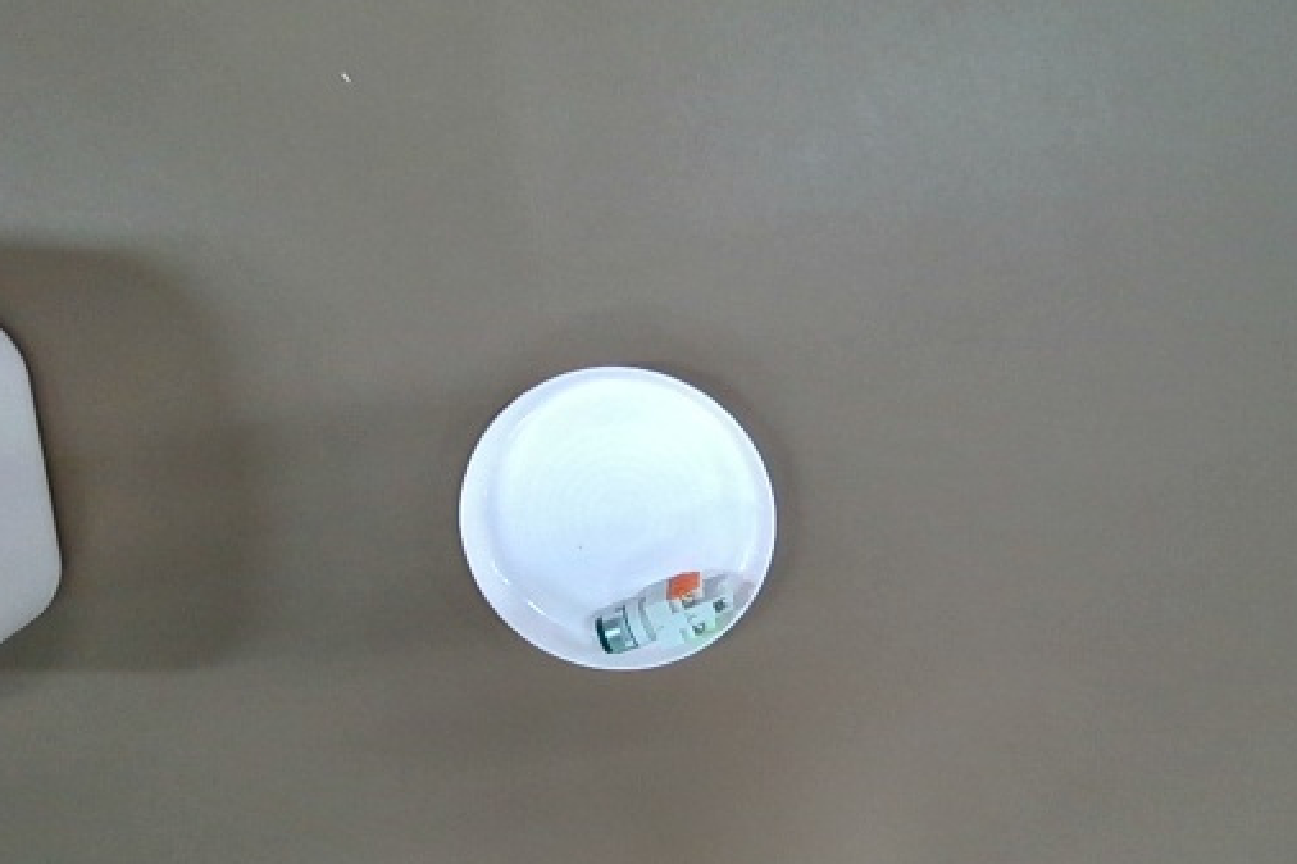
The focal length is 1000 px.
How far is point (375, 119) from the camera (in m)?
0.530
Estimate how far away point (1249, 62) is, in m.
0.526
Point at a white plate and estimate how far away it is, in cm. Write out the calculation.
Pixel: (611, 483)
Edges: (510, 625), (723, 411)
Size in the image = √((723 − 510)² + (625 − 411)²) = 302 px
Real size ≈ 18.2 cm
Distance from the camera = focal length × real size ÷ size in the image = 1000 × 18.2 ÷ 302 = 60.3 cm
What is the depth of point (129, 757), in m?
0.640
